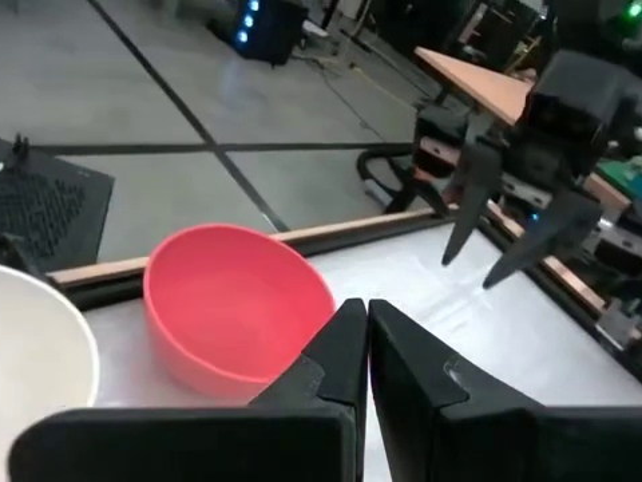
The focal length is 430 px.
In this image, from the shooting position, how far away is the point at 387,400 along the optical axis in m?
0.083

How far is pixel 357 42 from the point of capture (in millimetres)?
5418

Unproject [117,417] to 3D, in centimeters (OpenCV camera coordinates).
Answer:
(-1.7, 1.4, 3.5)

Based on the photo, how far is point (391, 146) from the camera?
3.436 meters

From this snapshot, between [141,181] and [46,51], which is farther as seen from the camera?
[46,51]

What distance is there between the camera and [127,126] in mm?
2118

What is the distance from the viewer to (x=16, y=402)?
24.8cm

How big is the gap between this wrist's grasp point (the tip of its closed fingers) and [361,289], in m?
0.417

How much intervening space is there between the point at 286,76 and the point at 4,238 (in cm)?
370.4

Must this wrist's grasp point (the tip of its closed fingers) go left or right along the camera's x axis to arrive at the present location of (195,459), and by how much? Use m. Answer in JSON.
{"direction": "left", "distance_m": 0.022}

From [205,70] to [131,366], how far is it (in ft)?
10.143

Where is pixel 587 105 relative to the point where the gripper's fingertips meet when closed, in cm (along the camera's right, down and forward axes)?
(15.4, -10.4, 15.5)

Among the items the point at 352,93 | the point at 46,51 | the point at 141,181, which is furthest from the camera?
the point at 352,93

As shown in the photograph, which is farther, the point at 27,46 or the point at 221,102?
the point at 221,102

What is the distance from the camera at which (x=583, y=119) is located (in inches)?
10.53

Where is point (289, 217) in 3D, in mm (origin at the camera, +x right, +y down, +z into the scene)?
(-155, -115, 2158)

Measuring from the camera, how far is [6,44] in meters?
2.142

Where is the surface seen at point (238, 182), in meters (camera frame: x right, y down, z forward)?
(-0.412, -0.292, 2.188)

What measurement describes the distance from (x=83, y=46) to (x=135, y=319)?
2.734 m

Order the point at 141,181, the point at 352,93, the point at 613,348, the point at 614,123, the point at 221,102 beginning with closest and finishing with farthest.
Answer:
the point at 614,123
the point at 613,348
the point at 141,181
the point at 221,102
the point at 352,93

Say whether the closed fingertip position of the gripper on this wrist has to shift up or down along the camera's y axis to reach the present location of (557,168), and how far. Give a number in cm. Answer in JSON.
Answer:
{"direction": "up", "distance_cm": 7.0}

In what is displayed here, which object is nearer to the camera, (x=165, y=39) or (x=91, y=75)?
(x=91, y=75)

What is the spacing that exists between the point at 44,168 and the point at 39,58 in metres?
1.851

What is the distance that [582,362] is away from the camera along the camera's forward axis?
64.0cm

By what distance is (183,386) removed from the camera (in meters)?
0.331

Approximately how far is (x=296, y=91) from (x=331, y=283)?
3.336 meters

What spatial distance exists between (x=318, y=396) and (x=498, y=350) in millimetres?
567
